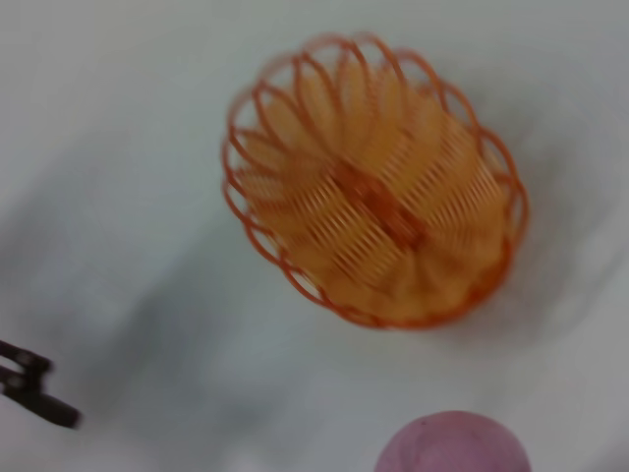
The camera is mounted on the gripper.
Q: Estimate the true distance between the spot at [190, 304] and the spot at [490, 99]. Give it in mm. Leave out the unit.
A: 207
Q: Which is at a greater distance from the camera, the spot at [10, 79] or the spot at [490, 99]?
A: spot at [10, 79]
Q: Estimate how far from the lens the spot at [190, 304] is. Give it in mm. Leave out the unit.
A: 355
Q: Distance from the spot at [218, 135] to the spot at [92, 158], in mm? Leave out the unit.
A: 104
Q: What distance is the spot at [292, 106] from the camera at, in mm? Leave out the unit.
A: 344
